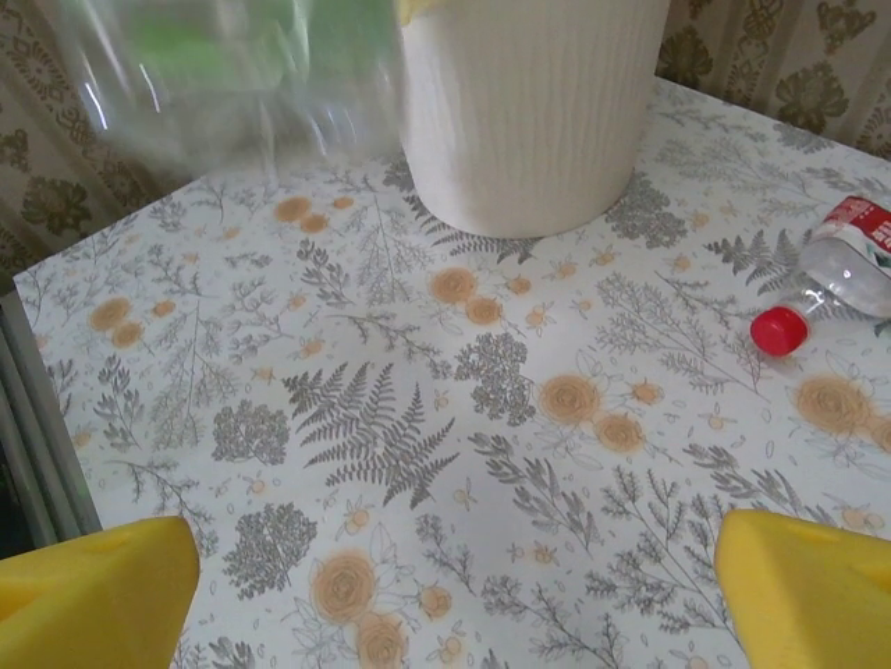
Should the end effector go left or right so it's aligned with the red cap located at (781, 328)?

right

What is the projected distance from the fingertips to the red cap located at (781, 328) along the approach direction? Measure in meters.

0.254 m

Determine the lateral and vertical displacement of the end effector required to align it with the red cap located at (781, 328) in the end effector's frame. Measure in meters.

0.221 m right, 0.076 m down

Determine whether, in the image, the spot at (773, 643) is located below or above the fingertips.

below

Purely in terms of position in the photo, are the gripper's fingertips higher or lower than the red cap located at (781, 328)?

lower

